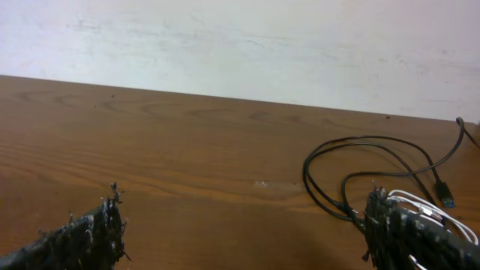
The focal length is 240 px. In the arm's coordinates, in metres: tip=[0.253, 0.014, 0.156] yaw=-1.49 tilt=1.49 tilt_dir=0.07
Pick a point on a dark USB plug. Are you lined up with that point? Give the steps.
Dark USB plug: at (444, 193)
Where the gripper would land if it went straight down: below the picture
Gap right in the picture ≈ 0.311 m
Gap up in the picture ≈ 0.202 m
Picture right, in the arm's axes = (cos(yaw), sin(yaw)) = (cos(-1.49), sin(-1.49)) = (0.081, -0.997)
Picture up, in the arm's axes = (-sin(yaw), cos(yaw)) = (0.997, 0.081)
Move = gap right × picture right + gap up × picture up = 0.311 × (0.081, -0.997) + 0.202 × (0.997, 0.081) = (0.227, -0.294) m
New position = tip + move = (0.253, 0.014) + (0.227, -0.294) = (0.480, -0.280) m
Length of the move = √(0.227² + (-0.294)²) = 0.371 m
Lined up (within 0.02 m)? 0.371 ≥ 0.02, so no
